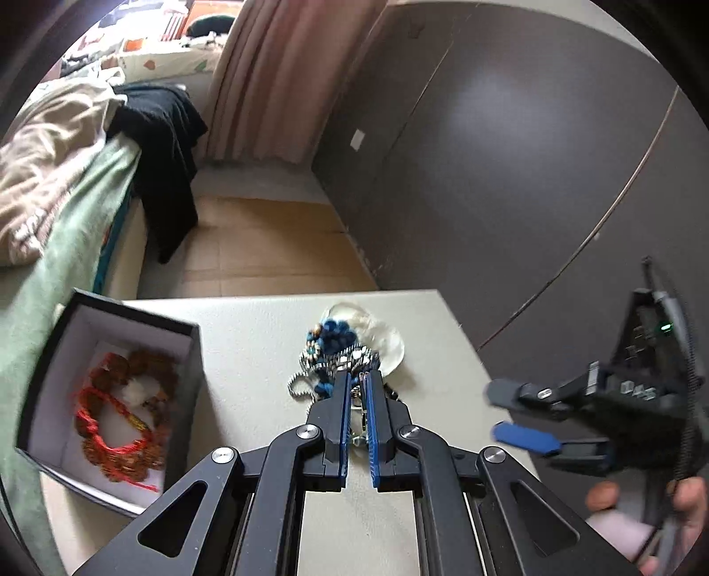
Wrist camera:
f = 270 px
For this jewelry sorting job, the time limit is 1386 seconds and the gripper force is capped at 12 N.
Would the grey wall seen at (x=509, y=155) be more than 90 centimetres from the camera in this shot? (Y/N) N
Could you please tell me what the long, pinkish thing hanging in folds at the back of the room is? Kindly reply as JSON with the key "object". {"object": "curtain"}
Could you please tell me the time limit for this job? The time limit for this job is 1386 seconds.
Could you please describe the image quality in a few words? Slightly soft, with wide-angle distortion
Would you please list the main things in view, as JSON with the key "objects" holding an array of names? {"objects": ["white table", "open box", "brown beads", "red cord", "pile of beaded jewelry", "black gripper with blue-edged jaws", "second black gripper", "hand", "bed", "black cloth", "curtain", "grey wall"]}
